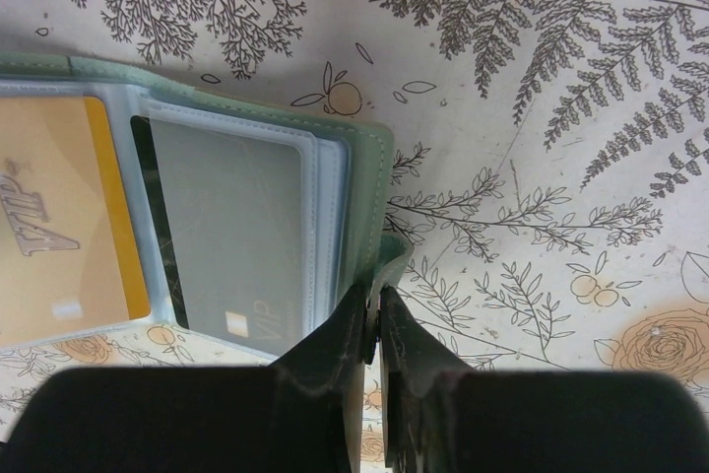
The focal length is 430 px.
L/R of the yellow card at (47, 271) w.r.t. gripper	left
